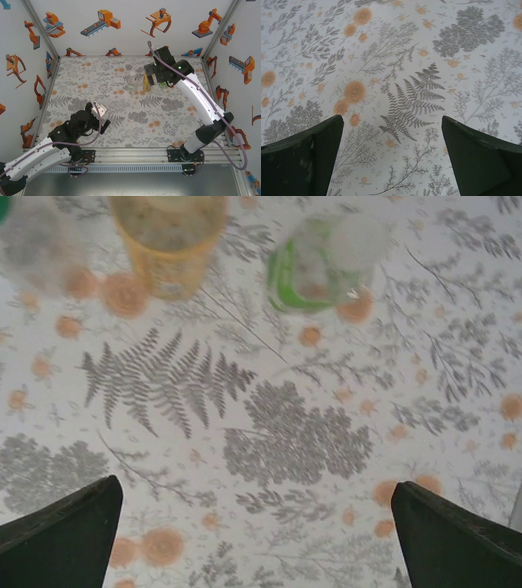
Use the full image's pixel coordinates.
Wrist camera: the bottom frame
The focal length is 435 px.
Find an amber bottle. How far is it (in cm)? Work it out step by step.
Pixel: (166, 247)
Edges: (121, 235), (219, 235)
Size in the image = 219 - 121 = 98 px
True size ≈ 5.2 cm
Distance from the camera = focal length × true size / size in the image = 435 × 5.2 / 98 = 23.1 cm
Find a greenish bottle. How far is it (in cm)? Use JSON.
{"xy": [308, 269], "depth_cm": 30.1}
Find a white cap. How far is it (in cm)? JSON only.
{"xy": [353, 241], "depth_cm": 26.4}
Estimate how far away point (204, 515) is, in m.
0.427
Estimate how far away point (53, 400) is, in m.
0.383
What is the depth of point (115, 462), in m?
0.402
